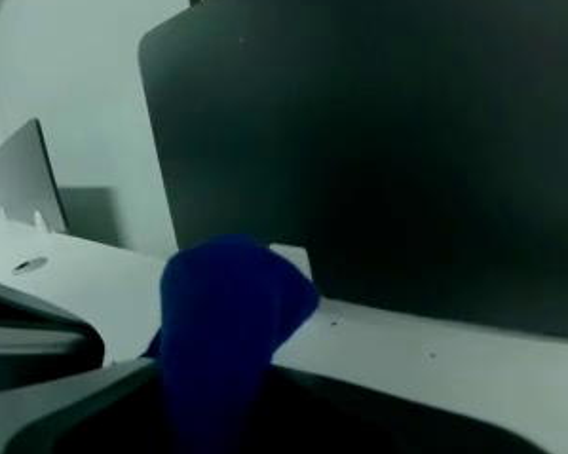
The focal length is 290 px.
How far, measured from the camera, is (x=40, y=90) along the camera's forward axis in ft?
2.138

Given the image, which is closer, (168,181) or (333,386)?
(333,386)

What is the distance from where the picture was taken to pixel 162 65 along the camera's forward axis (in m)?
0.210

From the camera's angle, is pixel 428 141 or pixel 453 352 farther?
pixel 453 352

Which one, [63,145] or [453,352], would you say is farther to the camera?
[63,145]

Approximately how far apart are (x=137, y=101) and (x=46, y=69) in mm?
488

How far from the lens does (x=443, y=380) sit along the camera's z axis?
0.163m

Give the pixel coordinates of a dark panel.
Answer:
(513, 114)

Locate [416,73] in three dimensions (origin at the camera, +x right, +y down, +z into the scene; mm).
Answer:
(76, -82, 145)

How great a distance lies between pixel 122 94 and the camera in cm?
50.9

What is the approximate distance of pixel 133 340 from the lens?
21.0 cm

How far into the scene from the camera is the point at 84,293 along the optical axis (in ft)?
0.922

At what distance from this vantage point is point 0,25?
67.6cm

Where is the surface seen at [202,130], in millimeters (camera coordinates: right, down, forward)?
(-64, -80, 219)

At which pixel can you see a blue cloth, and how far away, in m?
(219, 331), 0.078 m

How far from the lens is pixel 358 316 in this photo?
8.87 inches

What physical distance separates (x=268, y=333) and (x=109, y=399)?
50 millimetres

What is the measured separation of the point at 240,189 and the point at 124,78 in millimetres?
487

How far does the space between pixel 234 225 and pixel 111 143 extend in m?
0.532
